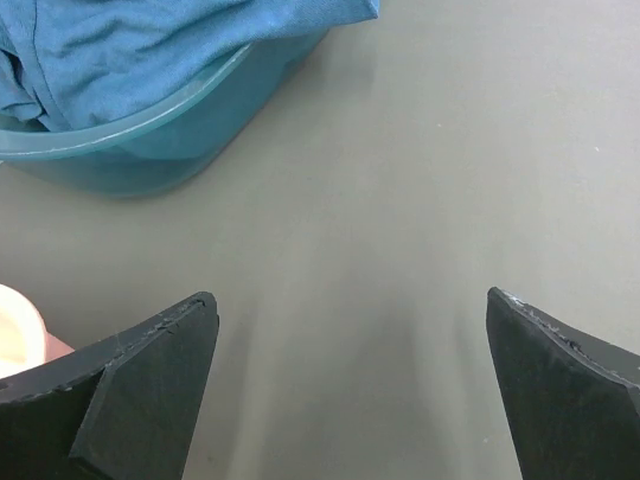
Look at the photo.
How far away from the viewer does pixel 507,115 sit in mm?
251
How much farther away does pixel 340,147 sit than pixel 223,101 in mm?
38
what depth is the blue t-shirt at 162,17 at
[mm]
178
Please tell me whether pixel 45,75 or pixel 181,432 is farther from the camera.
pixel 45,75
